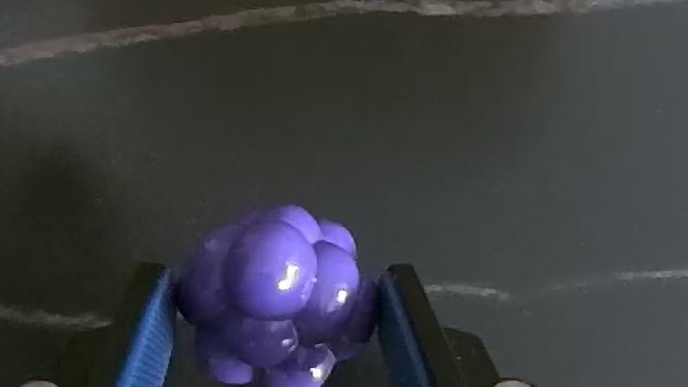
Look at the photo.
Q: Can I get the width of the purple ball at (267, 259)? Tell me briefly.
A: The purple ball at (267, 259): about 15 mm.
